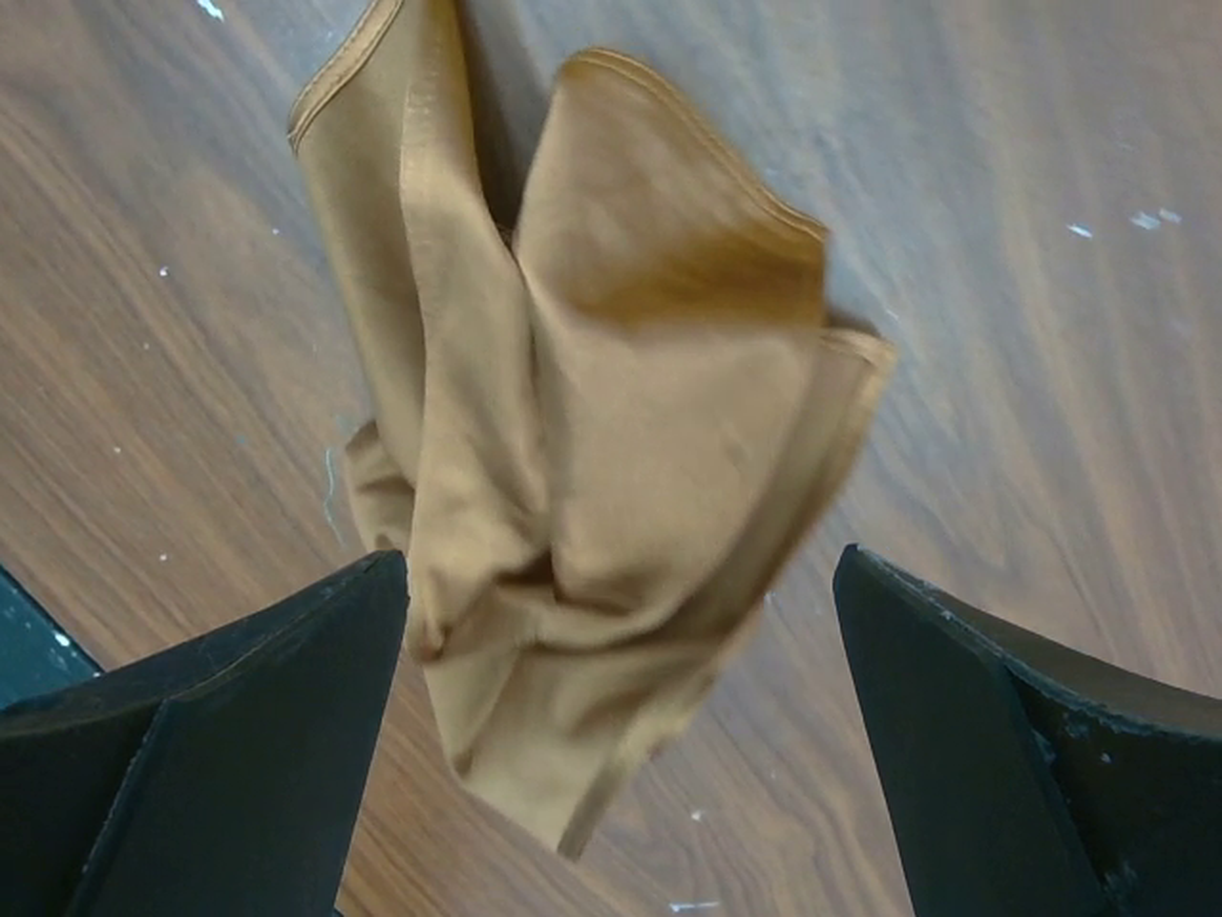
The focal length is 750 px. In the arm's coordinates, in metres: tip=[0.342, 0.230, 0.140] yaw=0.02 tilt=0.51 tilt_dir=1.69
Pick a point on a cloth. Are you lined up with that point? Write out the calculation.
Cloth: pixel (625, 400)
Where the gripper would land: (634, 451)
Gap right in the picture ≈ -0.003 m
Gap up in the picture ≈ 0.014 m
Picture right, in the arm's axes = (cos(yaw), sin(yaw)) = (cos(0.02), sin(0.02)) = (1.000, 0.020)
Picture up, in the arm's axes = (-sin(yaw), cos(yaw)) = (-0.020, 1.000)
Move = gap right × picture right + gap up × picture up = -0.003 × (1.000, 0.020) + 0.014 × (-0.020, 1.000) = (-0.003, 0.014) m
New position = tip + move = (0.342, 0.230) + (-0.003, 0.014) = (0.339, 0.244) m
Distance to move = √((-0.003)² + 0.014²) = 0.014 m
Lined up (within 0.02 m)? 0.014 < 0.02, so yes
